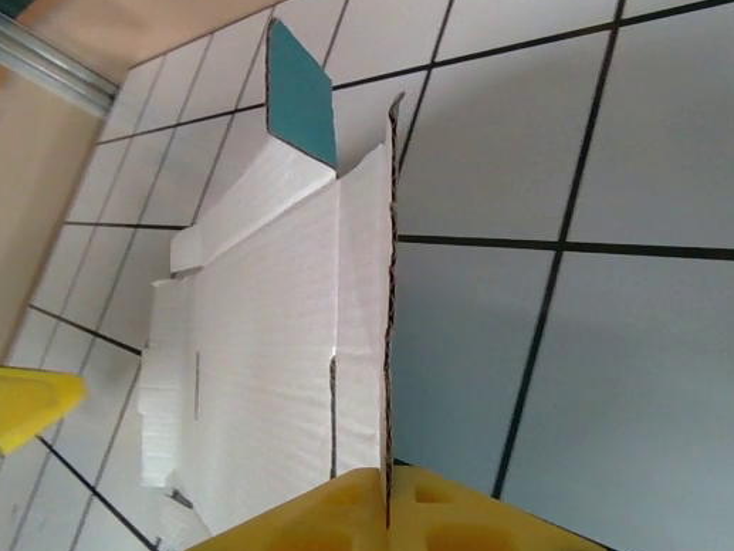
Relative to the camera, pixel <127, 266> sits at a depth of 0.486 m.
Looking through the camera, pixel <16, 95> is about 0.691 m away.
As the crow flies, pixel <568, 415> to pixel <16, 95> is 0.755 m.
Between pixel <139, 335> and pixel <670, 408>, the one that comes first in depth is pixel <670, 408>.
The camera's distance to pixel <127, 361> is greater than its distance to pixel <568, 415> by 0.233 m.
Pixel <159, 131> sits 0.542 m from the camera.
